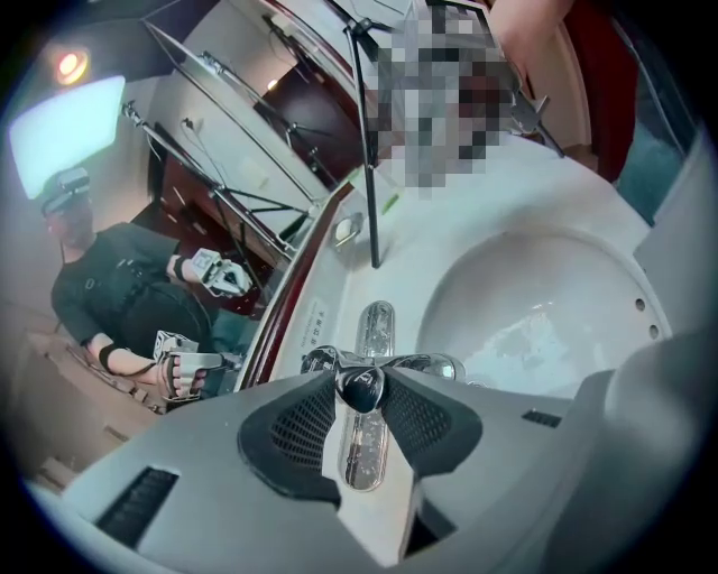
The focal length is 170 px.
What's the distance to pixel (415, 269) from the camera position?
~29.0 centimetres
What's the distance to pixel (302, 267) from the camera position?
~28.9 centimetres
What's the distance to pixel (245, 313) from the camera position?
~70.8 centimetres
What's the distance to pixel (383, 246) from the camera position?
~39.0 centimetres
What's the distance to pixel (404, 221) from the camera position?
~40.1 centimetres
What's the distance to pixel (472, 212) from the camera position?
~28.2 centimetres
